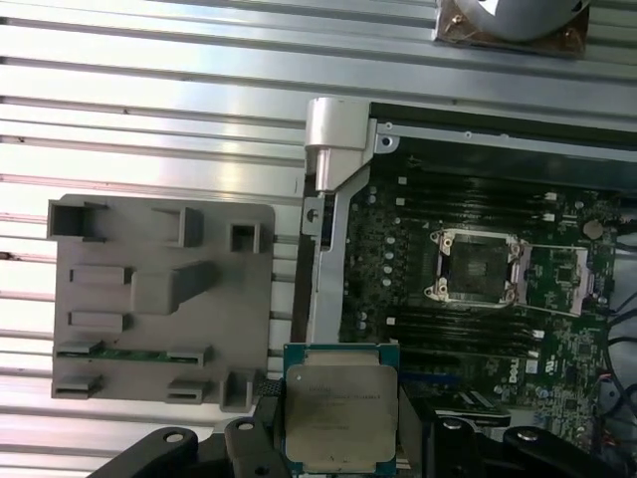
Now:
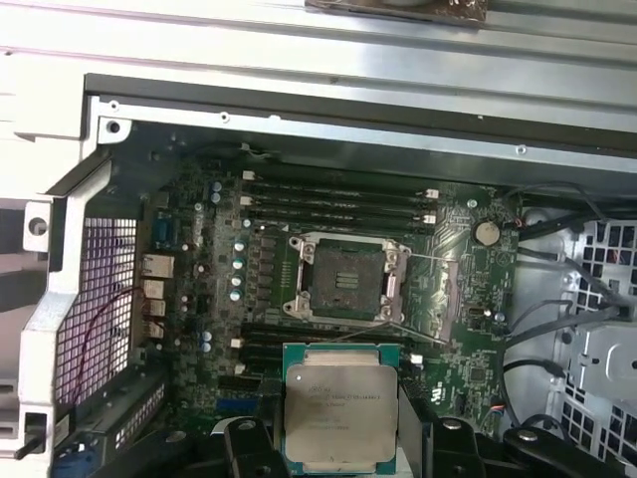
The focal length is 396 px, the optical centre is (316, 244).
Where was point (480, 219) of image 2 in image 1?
[585, 218]
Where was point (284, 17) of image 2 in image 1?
[417, 50]
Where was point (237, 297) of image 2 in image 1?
[389, 283]
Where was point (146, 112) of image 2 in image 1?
[410, 130]
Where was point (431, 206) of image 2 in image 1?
[545, 207]
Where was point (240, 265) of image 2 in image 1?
[392, 256]
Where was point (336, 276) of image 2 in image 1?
[469, 265]
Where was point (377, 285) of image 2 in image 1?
[502, 272]
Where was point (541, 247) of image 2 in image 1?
[632, 242]
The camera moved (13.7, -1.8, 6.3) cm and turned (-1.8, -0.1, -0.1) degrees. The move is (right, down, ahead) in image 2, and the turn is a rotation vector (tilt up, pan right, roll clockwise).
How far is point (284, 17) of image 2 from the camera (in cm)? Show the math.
Match in image 1: (417, 50)
Lens distortion: small
Without the rotation = (417, 50) rotated by (1.8, 0.1, 0.1) degrees = (420, 34)
Disparity in x = 420 - 284 = 136 px
Pixels from centre = 420 - 316 = 104 px
Depth = (focal length * move right - pixels from centre * move ahead) / disparity = (396 * 13.7 - 104 * 6.3) / 136 = (5425.2 - 655.2) / 136 = 4770 / 136 = 35.1 cm
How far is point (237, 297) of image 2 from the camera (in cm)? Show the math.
Match in image 1: (389, 283)
Lens distortion: small
Without the rotation = (389, 283) rotated by (1.8, 0.1, 0.1) degrees = (389, 271)
Disparity in x = 389 - 237 = 152 px
Pixels from centre = 389 - 316 = 73 px
Depth = (focal length * move right - pixels from centre * move ahead) / disparity = (396 * 13.7 - 73 * 6.3) / 152 = (5425.2 - 459.9) / 152 = 4965.3 / 152 = 32.7 cm
